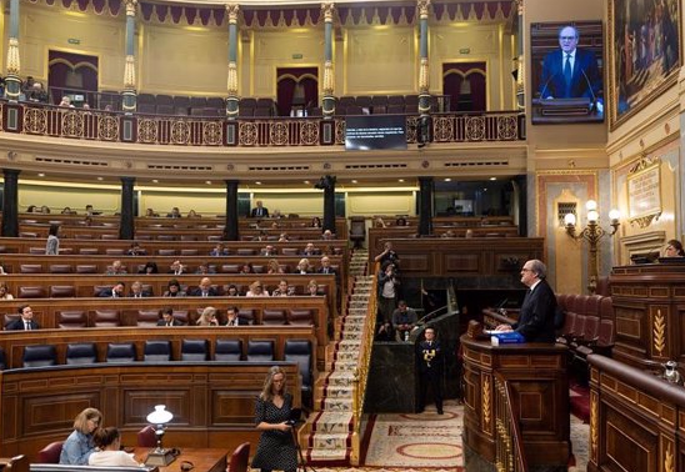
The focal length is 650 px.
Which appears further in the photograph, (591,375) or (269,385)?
(269,385)

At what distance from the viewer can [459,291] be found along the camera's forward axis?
14335mm

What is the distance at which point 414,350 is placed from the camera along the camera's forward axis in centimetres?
1038

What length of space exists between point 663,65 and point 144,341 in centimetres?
924

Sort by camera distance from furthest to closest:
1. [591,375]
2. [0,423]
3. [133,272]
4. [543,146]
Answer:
[543,146] > [133,272] > [0,423] > [591,375]

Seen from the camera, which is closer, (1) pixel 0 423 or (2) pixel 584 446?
(2) pixel 584 446

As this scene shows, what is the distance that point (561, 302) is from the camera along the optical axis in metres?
10.4

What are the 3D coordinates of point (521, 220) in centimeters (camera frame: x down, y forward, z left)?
(-37, 1530, -425)

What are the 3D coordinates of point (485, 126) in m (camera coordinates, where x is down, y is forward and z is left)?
(-2.66, 15.81, -3.49)

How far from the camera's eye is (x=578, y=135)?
14.5 metres

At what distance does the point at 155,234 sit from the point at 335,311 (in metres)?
6.86

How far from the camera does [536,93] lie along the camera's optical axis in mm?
14882

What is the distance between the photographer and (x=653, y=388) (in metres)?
2.65

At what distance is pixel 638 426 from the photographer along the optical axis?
293cm

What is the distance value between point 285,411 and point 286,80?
15.7 metres

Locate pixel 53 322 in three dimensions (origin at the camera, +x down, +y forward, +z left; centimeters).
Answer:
(125, 942, 415)

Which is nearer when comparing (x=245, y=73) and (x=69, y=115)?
(x=69, y=115)

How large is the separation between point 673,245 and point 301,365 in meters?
4.60

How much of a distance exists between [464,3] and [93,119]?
9.79 m

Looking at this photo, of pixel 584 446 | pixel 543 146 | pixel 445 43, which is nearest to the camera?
pixel 584 446

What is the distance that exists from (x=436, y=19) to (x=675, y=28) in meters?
9.16

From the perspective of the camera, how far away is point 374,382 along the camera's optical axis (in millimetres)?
10397

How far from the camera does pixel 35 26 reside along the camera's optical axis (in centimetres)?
1849
